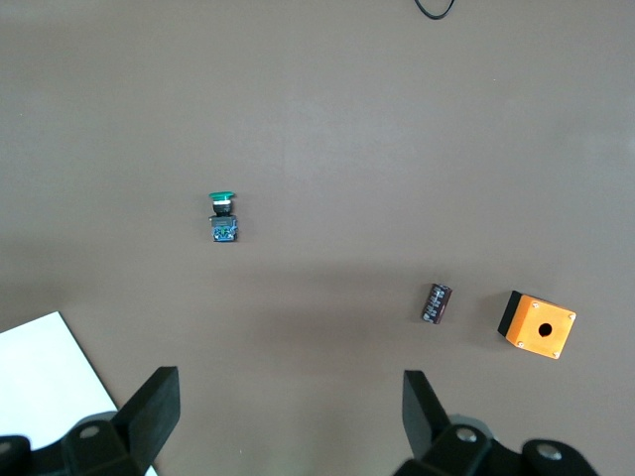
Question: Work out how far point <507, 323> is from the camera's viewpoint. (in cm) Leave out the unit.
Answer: 63.0

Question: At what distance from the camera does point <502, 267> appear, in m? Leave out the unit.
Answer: 0.633

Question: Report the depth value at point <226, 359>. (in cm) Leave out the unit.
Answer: 66.7

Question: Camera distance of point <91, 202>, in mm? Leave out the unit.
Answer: 640

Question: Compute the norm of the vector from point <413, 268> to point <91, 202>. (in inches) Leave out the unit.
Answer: 21.6

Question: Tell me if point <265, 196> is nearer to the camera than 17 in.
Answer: no

